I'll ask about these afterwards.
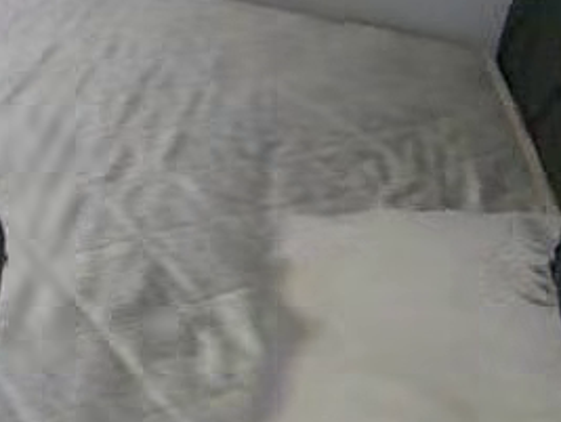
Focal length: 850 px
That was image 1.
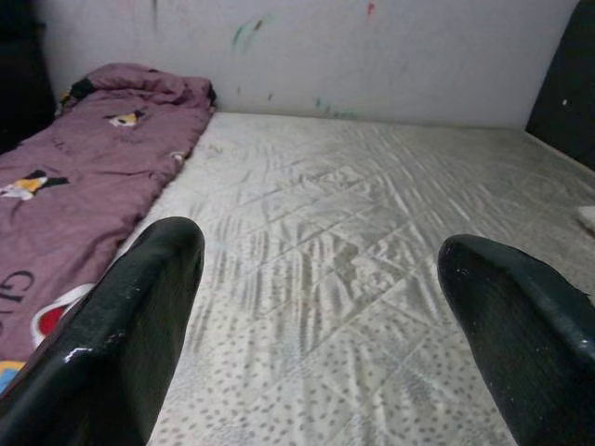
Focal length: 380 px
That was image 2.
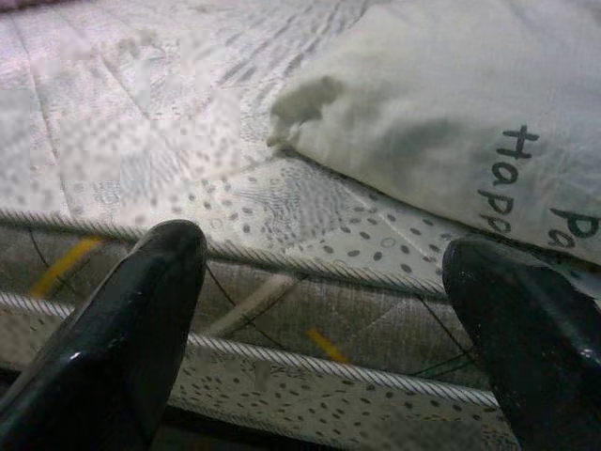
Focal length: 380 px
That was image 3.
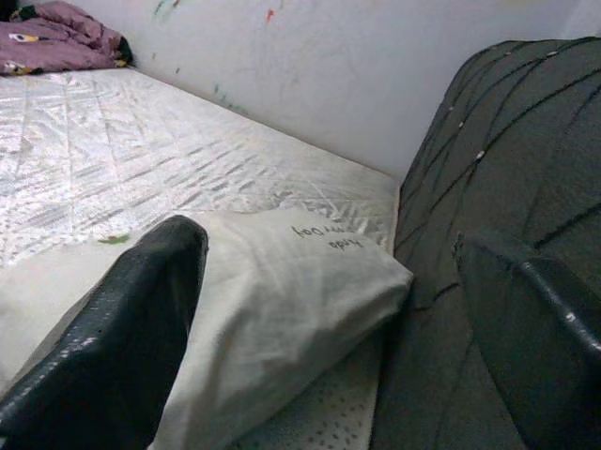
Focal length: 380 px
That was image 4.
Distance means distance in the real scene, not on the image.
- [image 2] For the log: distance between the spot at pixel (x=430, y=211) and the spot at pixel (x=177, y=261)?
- about 0.893 meters
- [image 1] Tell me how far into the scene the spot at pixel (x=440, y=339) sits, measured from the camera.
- about 0.469 meters
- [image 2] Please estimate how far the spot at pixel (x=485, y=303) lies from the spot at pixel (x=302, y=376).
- about 0.455 meters
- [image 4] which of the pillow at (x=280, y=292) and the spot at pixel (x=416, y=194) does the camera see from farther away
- the spot at pixel (x=416, y=194)
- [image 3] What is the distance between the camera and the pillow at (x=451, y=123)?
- about 0.240 meters
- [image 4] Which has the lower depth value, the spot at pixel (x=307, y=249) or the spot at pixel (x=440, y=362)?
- the spot at pixel (x=440, y=362)
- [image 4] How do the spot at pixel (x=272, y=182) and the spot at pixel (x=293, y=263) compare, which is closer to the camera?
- the spot at pixel (x=293, y=263)
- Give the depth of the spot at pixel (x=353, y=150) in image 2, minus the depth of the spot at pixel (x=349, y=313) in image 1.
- 0.687 meters
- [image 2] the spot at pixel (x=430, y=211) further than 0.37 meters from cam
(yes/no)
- yes
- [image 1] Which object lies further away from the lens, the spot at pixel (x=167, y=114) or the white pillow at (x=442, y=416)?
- the spot at pixel (x=167, y=114)
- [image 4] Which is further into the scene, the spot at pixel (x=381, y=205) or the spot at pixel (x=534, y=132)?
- the spot at pixel (x=381, y=205)
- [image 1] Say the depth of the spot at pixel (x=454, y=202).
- about 0.978 meters
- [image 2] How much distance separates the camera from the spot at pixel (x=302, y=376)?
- about 0.496 meters
